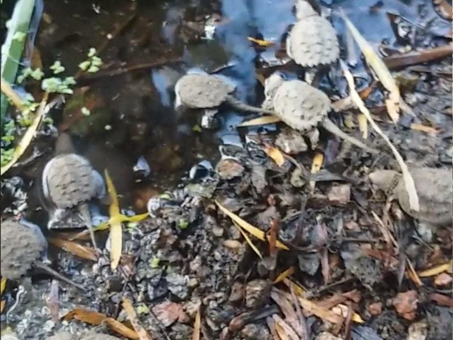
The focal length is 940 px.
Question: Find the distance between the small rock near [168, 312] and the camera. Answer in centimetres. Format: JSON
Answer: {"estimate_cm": 45.7}

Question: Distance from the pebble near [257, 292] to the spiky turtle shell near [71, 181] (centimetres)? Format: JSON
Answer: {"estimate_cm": 10.6}

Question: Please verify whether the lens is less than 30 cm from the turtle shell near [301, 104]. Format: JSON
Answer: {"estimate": false}

